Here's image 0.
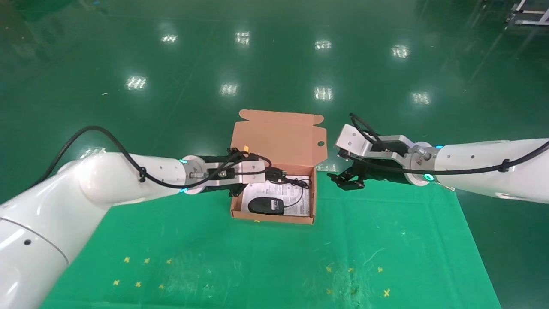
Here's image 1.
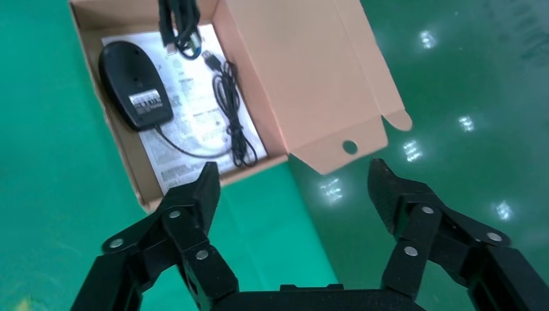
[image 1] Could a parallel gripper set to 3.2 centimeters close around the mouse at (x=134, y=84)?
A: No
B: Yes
A
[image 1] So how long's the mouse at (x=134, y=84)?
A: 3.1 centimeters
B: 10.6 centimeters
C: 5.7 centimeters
B
